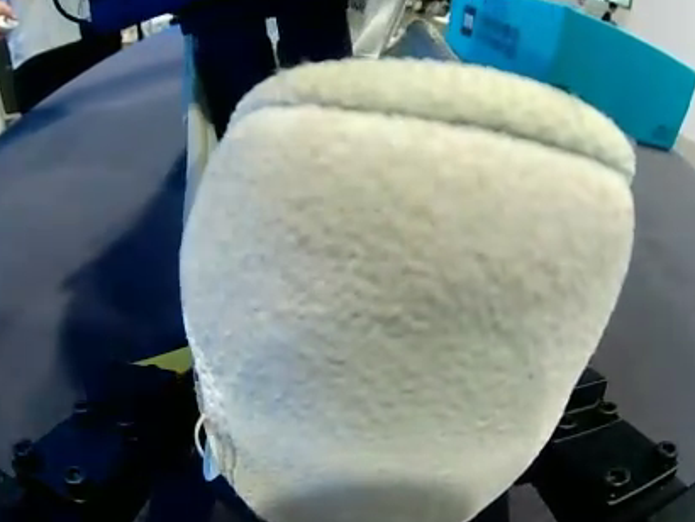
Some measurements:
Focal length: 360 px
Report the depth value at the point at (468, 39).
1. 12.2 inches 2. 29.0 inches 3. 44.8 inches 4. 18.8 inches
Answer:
4
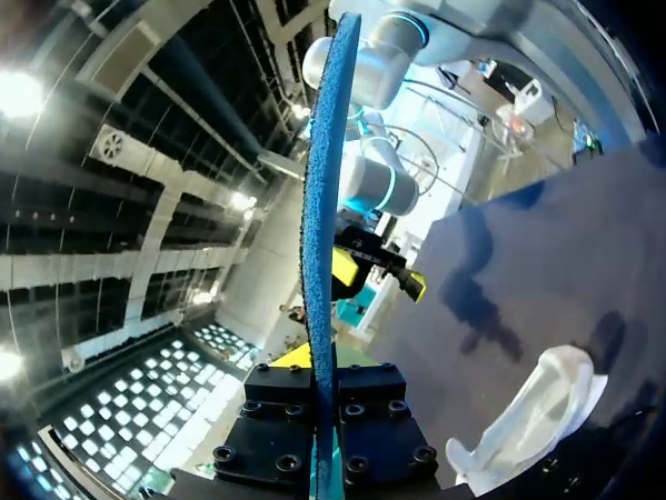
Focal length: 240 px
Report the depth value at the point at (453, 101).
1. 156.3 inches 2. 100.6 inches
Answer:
2
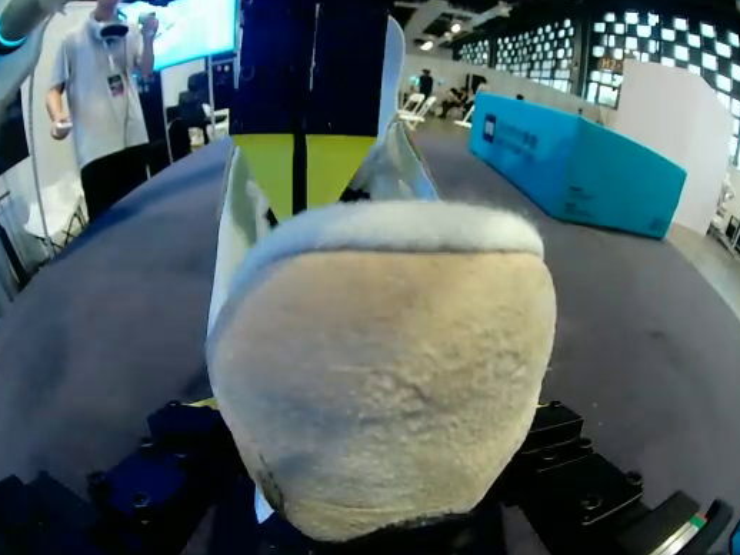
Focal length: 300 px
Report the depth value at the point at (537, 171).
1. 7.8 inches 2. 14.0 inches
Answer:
2
